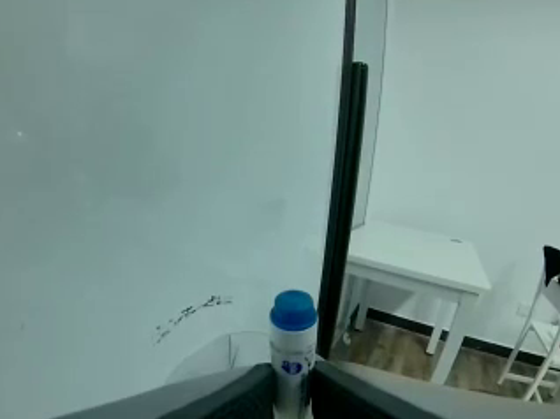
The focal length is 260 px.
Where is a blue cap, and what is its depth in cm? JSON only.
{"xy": [294, 314], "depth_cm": 9.1}
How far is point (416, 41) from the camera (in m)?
1.39
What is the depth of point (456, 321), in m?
0.78
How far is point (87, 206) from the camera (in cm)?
7.0
